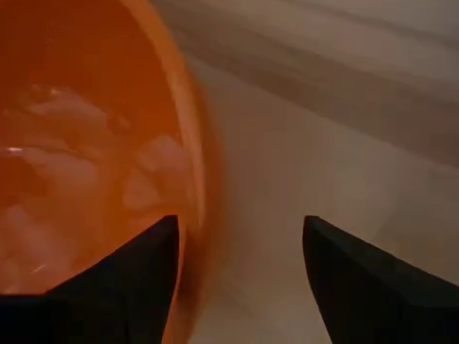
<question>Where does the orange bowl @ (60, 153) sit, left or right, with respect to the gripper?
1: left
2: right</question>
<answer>1</answer>
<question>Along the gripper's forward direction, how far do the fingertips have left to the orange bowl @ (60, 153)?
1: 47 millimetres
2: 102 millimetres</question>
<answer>2</answer>
